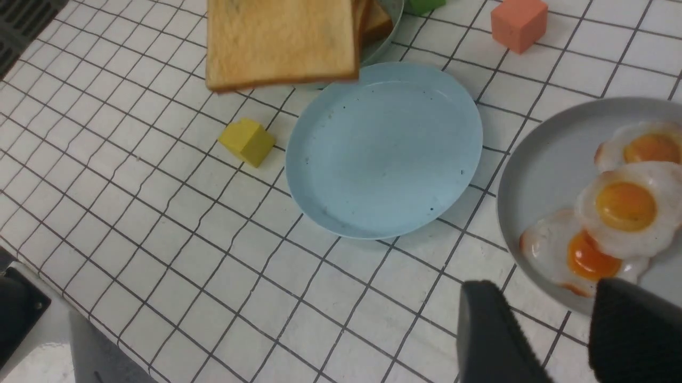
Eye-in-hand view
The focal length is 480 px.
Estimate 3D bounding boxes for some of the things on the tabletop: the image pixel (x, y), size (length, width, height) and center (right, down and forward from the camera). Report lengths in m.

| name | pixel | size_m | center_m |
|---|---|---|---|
| light blue plate | [386, 153] | [0.183, 0.173, 0.016] | [0.037, -0.042, 0.459] |
| yellow block | [246, 139] | [0.040, 0.037, 0.035] | [-0.096, -0.050, 0.505] |

